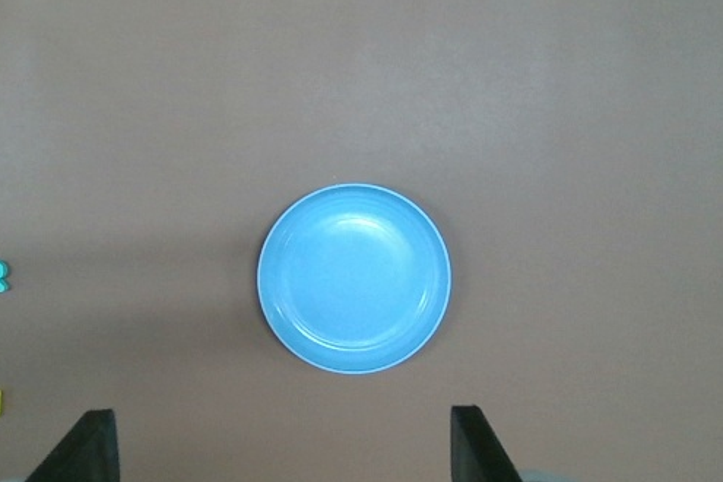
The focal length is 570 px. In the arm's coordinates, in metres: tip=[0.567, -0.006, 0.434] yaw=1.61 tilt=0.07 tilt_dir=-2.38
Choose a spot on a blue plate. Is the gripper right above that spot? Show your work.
Blue plate: at (354, 276)
Spot straight below the gripper: (327, 239)
Gap right in the image ≈ 0.027 m
Gap up in the image ≈ -0.040 m
Image right, in the arm's axes = (cos(yaw), sin(yaw)) = (cos(1.61), sin(1.61)) = (-0.039, 0.999)
Image up, in the arm's axes = (-sin(yaw), cos(yaw)) = (-0.999, -0.039)
Move = gap right · image right + gap up · image up = 0.027 · (-0.039, 0.999) + (-0.040) · (-0.999, -0.039) = (0.039, 0.029) m
Goal = tip + move = (0.567, -0.006) + (0.039, 0.029) = (0.606, 0.023) m
Distance to move = √(0.039² + 0.029²) = 0.049 m
Lined up (within 0.02 m)? 0.049 ≥ 0.02, so no
